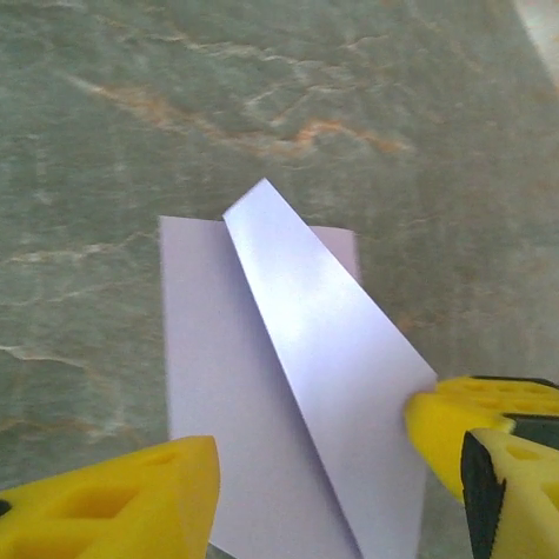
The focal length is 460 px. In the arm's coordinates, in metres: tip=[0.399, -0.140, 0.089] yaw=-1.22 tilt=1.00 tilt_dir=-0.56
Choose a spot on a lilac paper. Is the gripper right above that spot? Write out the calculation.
Lilac paper: at (277, 514)
Going straight down, the gripper lands at: (144, 411)
Error right in the picture ≈ 0.056 m
Error up in the picture ≈ -0.048 m
Picture right, in the arm's axes = (cos(yaw), sin(yaw)) = (cos(-1.22), sin(-1.22)) = (0.344, -0.939)
Picture up, in the arm's axes = (-sin(yaw), cos(yaw)) = (0.939, 0.344)
Move = error right × picture right + error up × picture up = 0.056 × (0.344, -0.939) + (-0.048) × (0.939, 0.344) = (-0.026, -0.069) m
New position = tip + move = (0.399, -0.140) + (-0.026, -0.069) = (0.373, -0.209) m
Length of the move = √((-0.026)² + (-0.069)²) = 0.074 m
Lined up (within 0.02 m)? 0.074 ≥ 0.02, so no
